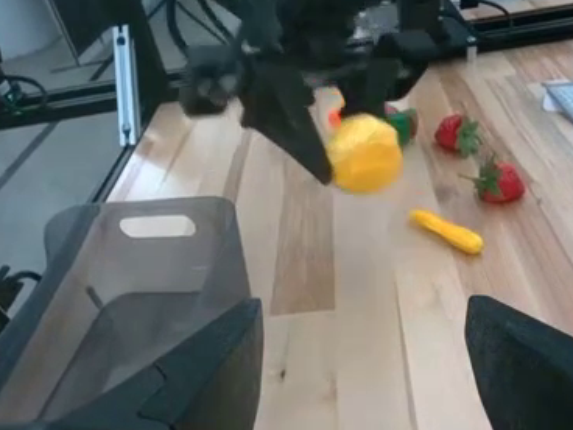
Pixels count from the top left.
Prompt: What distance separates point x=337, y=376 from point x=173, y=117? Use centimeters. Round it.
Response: 45 centimeters

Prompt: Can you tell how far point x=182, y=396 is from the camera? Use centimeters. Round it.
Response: 6 centimeters

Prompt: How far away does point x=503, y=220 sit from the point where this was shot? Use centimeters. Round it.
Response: 38 centimeters

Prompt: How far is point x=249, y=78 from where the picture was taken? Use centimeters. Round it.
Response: 32 centimeters

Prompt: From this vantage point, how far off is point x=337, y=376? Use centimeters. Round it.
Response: 30 centimeters

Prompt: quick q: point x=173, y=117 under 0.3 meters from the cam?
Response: No

